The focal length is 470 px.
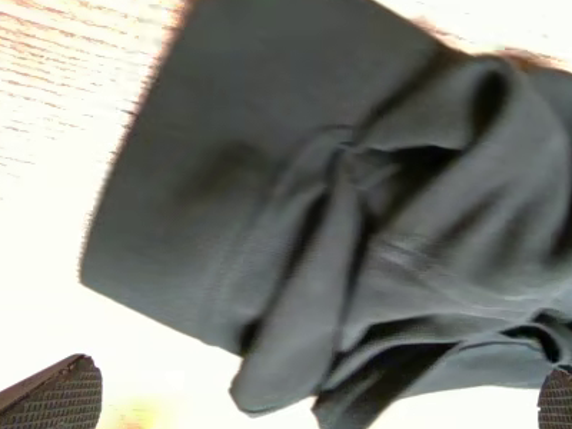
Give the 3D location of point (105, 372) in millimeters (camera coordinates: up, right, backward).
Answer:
(-87, -99, -263)

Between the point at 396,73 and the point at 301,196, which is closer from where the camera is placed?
the point at 396,73

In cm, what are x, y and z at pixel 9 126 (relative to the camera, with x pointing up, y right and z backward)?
(3.1, -9.6, -16.9)

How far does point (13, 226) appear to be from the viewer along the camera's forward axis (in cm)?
19.6

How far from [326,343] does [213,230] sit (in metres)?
0.083

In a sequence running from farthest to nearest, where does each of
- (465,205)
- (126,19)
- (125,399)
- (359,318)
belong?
(125,399) > (359,318) > (465,205) > (126,19)

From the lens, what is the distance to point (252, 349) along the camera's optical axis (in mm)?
230

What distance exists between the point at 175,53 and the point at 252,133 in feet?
0.124

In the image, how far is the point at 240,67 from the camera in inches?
6.28

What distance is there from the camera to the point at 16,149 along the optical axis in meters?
0.175

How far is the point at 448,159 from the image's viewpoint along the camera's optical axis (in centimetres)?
17.5

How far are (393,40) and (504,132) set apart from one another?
0.053 m

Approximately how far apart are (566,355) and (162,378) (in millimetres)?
226

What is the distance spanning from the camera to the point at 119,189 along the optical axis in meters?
0.188

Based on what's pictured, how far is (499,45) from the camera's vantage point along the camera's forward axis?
0.158 meters

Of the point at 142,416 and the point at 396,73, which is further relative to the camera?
the point at 142,416

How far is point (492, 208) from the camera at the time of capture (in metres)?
0.181

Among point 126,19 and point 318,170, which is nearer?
point 126,19

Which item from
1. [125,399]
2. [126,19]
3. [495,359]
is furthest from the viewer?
[125,399]

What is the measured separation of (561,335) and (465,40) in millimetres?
168

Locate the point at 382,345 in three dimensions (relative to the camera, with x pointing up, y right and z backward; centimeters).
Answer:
(-6.6, 4.9, -23.0)

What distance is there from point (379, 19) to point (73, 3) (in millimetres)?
95

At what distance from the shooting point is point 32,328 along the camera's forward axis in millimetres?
235
